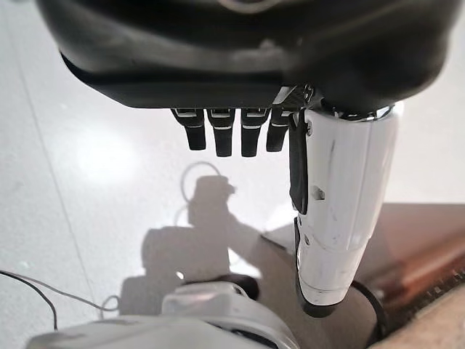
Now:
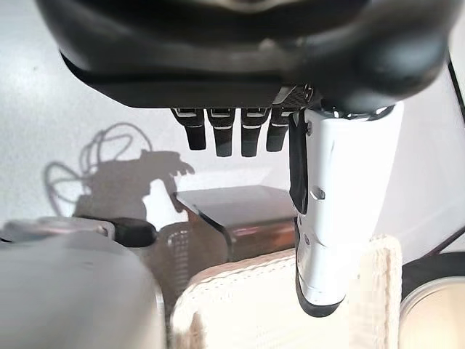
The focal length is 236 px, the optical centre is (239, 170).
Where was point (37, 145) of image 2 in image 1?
[135, 218]
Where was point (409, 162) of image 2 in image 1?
out of view
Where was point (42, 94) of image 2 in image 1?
[130, 171]
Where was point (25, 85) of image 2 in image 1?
[116, 168]
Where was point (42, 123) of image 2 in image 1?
[135, 197]
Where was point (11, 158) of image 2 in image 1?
[117, 235]
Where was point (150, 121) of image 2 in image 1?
[222, 168]
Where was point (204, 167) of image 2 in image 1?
[285, 199]
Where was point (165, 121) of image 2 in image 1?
[236, 165]
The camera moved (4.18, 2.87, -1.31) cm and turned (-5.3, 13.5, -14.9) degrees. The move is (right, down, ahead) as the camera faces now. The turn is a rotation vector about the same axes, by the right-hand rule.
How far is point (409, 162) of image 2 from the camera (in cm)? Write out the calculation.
Same point in image 1: out of view, so can't triangulate
Depth ≈ 63.6 cm
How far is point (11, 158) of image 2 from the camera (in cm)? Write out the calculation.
Same point in image 1: (117, 235)
Lens distortion: small
With the camera's turn undone = (117, 235) rotated by (5.3, -13.5, 14.9) degrees = (26, 175)
Shift in y = 175 − 158 = 17 px
Pixels from centre = 175 − 170 = 5 px
Depth = (focal length × move down − pixels from centre × move ahead) / shift = (236 × 2.87 − 5 × (-1.31)) / 17 = (677.32 − (-6.55)) / 17 = 683.87 / 17 = 40.2 cm
